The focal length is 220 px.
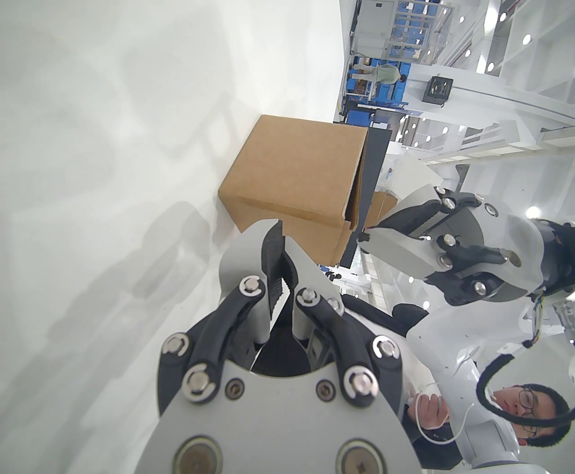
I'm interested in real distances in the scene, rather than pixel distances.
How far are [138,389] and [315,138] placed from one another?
181mm

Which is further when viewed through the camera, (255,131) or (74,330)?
(255,131)

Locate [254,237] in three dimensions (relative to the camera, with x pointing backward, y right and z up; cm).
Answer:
(-9.9, -1.2, 0.1)

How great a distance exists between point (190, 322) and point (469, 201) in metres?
0.21

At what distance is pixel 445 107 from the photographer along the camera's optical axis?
5.28 meters

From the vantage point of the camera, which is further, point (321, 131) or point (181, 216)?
point (321, 131)

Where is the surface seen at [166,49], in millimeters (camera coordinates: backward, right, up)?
(-78, -44, 74)

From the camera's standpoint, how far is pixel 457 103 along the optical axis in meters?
5.11

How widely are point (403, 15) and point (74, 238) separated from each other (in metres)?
6.63

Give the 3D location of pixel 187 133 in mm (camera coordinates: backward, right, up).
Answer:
(-100, -45, 51)

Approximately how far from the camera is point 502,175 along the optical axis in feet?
16.41

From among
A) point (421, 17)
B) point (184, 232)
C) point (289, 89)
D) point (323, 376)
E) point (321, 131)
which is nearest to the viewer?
point (323, 376)

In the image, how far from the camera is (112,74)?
6.2 cm

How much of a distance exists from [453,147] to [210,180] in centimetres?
800.0

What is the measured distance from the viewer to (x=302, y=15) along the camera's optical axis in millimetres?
193

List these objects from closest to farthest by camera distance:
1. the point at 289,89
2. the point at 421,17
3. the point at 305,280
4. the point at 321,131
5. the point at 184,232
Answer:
1. the point at 305,280
2. the point at 184,232
3. the point at 321,131
4. the point at 289,89
5. the point at 421,17

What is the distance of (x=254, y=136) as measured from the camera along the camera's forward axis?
6.02 inches

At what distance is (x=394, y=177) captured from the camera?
1.12 metres

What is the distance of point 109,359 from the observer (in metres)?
0.09

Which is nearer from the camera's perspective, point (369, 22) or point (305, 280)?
point (305, 280)

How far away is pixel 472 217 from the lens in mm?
138

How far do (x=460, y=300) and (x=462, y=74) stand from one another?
24.985 feet

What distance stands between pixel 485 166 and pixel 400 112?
106.08 inches
